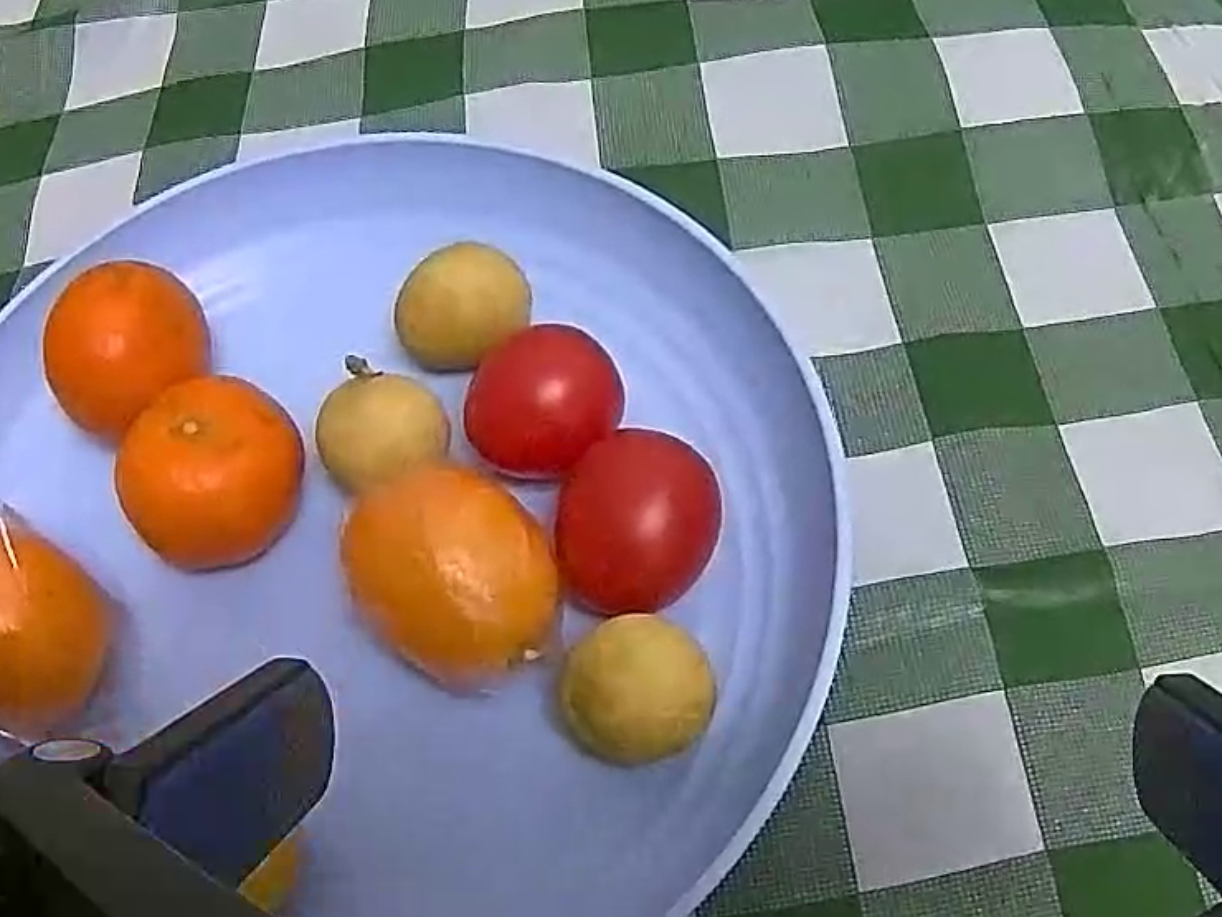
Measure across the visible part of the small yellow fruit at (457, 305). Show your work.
Physical size ≈ 2.8 cm
Edge pixels: (406, 346), (512, 262)
Apparent size = √((512 - 406)² + (346 - 262)²) = 135 px
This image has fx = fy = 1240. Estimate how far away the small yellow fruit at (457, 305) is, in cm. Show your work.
Depth = focal length · physical size / apparent size = 1240 · 2.8 / 135 = 25.7 cm
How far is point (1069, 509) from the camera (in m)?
0.24
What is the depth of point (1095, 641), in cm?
22.4
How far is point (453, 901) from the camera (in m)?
0.19
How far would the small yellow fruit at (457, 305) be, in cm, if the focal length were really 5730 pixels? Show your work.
Depth = focal length · physical size / apparent size = 5730 · 2.8 / 135 = 118.8 cm
